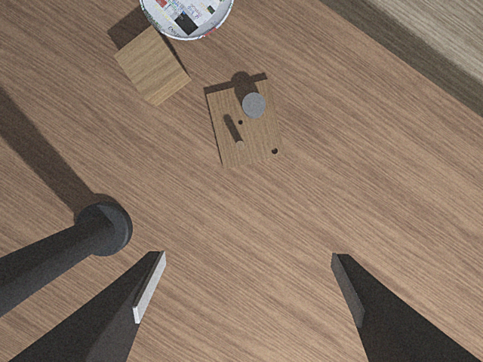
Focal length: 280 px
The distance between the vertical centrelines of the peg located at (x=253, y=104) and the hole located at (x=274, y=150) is 7 cm.
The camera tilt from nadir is 6°.
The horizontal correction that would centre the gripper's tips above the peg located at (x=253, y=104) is 11 cm.
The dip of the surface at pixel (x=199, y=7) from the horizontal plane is 0°.
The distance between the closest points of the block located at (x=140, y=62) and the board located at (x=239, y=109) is 3 cm.
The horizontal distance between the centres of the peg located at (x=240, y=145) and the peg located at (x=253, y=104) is 6 cm.
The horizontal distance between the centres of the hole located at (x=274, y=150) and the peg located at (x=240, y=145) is 5 cm.
